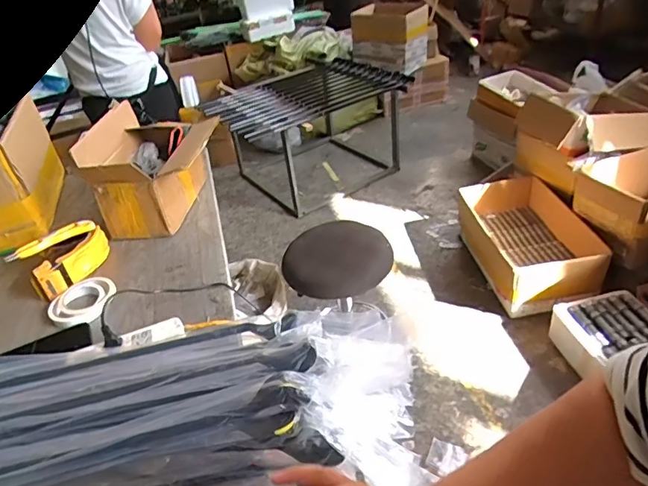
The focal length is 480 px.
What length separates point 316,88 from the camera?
216.9cm

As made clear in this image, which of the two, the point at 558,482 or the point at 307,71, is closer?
the point at 558,482

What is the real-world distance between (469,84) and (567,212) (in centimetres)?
99.6

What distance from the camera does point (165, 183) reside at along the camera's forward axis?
0.919m

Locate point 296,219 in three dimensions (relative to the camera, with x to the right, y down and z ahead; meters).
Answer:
(-0.121, -0.103, 2.083)

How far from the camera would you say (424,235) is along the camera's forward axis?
187.4 centimetres

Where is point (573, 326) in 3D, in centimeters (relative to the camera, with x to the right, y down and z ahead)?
(71.2, 23.9, 135.6)

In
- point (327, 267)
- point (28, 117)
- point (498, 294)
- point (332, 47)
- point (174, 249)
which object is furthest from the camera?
point (332, 47)

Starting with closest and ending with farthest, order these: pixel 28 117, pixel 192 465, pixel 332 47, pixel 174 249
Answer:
1. pixel 192 465
2. pixel 174 249
3. pixel 28 117
4. pixel 332 47

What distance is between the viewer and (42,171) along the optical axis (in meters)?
1.025

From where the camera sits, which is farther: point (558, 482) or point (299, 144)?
point (299, 144)

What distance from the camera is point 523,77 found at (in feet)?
5.178

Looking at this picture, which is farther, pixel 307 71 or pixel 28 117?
pixel 307 71

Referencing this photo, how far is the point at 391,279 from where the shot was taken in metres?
1.763

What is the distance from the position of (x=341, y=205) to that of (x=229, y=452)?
63.85 inches

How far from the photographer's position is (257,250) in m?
1.992

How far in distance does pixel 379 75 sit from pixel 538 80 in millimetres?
652

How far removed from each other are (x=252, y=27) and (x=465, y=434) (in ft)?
7.241

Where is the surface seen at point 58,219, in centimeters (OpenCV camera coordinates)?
(-59.9, -5.3, 107.4)

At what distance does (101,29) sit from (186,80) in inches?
40.16

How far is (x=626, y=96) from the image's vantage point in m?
1.404

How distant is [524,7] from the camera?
1816mm

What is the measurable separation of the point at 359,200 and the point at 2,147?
53.68 inches
